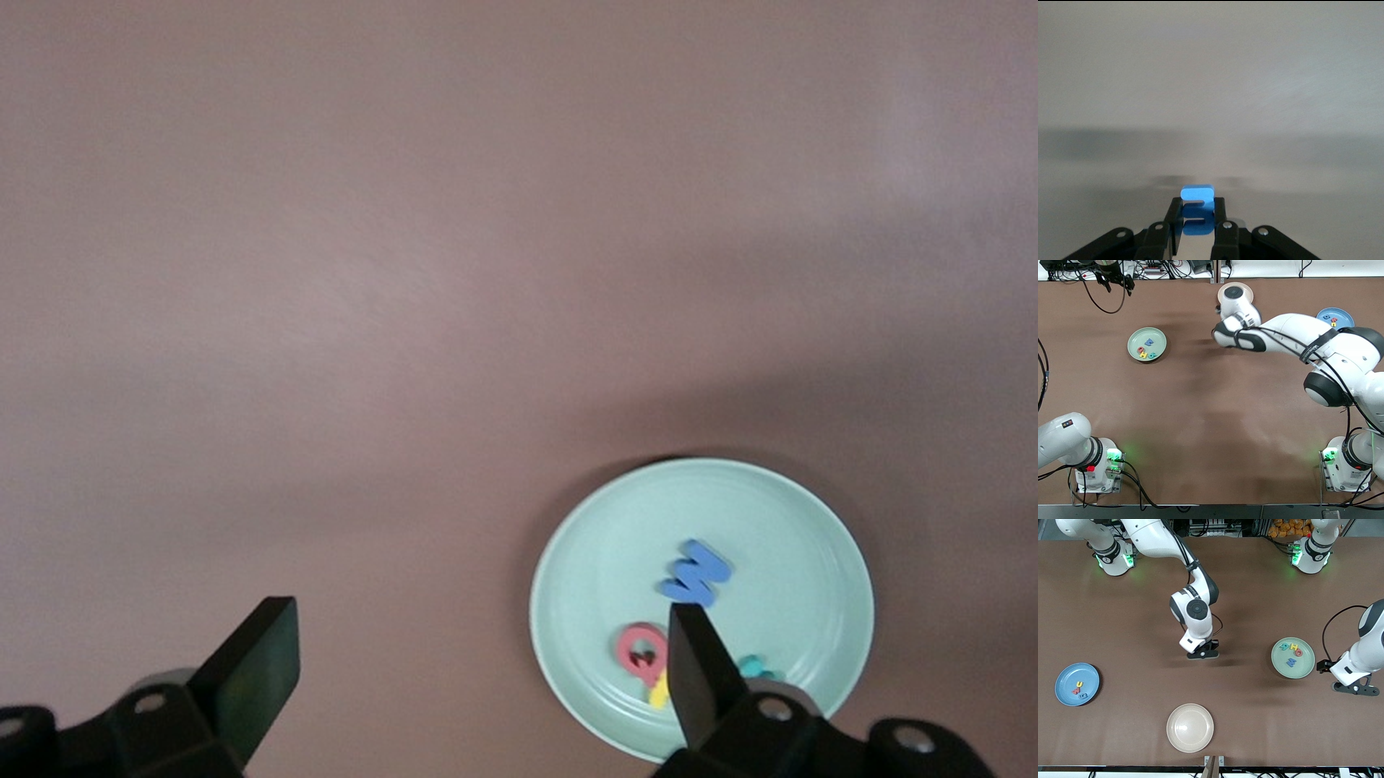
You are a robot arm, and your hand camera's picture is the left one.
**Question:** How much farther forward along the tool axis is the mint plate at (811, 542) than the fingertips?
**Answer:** around 20.9 cm

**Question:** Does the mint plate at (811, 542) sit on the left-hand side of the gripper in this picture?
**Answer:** no

